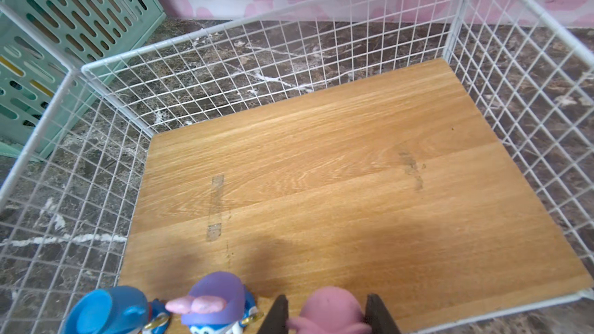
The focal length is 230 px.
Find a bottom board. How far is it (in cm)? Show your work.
Location: (361, 186)
Endpoints: (121, 271), (520, 172)
Apparent span = √((520 - 121)² + (271 - 172)²) = 411 px
Physical span ≈ 28.9 cm
Depth = focal length × physical span / apparent span = 230 × 28.9 / 411 = 16.2 cm
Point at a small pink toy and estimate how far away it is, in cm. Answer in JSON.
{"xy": [329, 325], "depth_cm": 8.9}
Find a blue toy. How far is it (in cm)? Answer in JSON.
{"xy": [113, 317], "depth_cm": 11.1}
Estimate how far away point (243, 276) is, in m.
0.152
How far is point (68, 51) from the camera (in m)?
0.258
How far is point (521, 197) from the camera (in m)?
0.150
